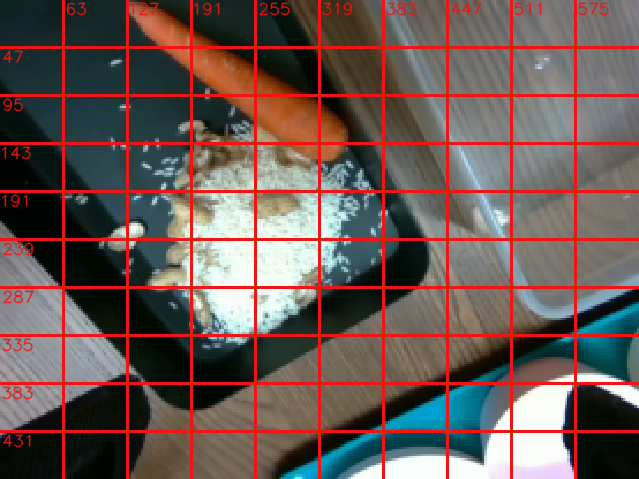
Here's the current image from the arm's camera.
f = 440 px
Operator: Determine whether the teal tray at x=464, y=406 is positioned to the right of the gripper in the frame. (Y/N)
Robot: Y
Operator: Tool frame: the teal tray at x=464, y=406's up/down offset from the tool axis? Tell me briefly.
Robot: Go 7 inches down.
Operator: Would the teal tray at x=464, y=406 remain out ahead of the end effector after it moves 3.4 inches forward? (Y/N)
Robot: Y
